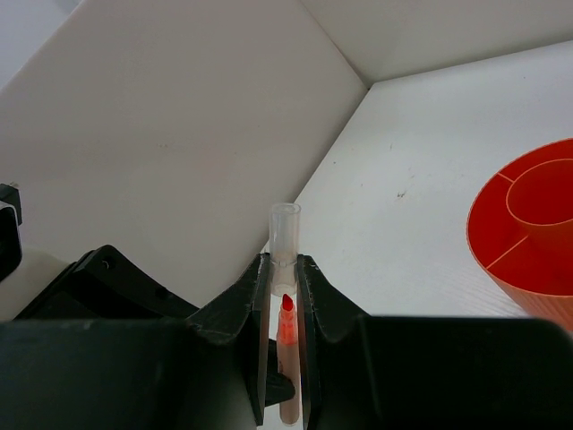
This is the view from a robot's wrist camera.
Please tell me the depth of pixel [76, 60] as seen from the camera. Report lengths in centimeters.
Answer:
57.5 centimeters
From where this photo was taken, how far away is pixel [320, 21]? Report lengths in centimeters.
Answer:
76.6 centimeters
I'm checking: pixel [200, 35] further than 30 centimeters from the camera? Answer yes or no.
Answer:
yes
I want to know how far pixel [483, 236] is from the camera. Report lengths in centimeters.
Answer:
33.1 centimeters
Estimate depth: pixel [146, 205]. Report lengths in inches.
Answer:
26.3 inches
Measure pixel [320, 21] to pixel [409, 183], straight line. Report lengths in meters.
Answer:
0.440 meters
